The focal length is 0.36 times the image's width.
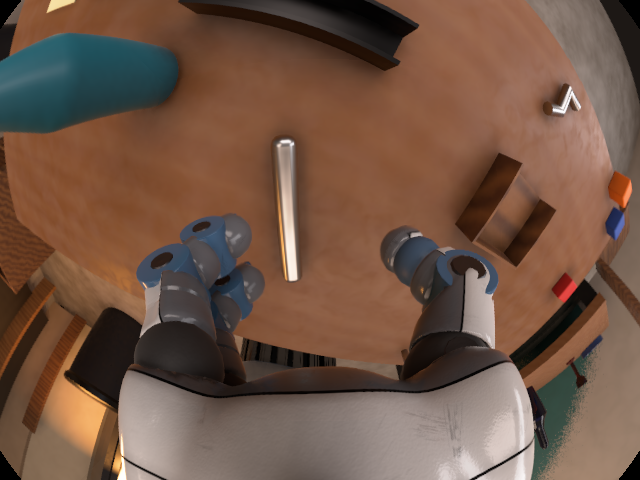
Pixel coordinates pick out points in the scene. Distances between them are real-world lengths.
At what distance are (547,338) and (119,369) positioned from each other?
4449 mm

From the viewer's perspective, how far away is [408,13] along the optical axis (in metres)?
0.107

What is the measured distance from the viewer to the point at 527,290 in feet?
0.948

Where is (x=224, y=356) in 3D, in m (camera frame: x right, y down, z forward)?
(-0.035, 0.042, 0.072)

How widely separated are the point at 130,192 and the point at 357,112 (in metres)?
0.234

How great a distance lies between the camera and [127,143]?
154 mm

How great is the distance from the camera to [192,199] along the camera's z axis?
19.1 centimetres

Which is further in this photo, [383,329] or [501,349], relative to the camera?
[501,349]

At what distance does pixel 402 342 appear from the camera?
0.330 metres

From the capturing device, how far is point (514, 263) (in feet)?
0.689

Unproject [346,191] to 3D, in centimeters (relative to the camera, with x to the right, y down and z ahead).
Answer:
(2.3, -4.1, 19.3)

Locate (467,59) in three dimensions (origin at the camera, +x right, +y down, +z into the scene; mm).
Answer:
(124, -152, 124)

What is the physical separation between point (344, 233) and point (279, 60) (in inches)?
6.31

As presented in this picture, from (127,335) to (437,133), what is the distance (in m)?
2.491

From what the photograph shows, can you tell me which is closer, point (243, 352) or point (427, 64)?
point (427, 64)

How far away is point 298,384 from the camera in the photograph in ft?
0.108

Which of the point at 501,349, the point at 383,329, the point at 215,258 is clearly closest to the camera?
the point at 215,258

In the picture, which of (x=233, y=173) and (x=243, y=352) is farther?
(x=243, y=352)

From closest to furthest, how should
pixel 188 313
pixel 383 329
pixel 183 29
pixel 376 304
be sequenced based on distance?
pixel 188 313 < pixel 183 29 < pixel 376 304 < pixel 383 329

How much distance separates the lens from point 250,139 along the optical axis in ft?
0.544

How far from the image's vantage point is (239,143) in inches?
6.57

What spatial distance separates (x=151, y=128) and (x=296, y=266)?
0.620ft

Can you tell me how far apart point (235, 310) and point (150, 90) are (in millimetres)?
158
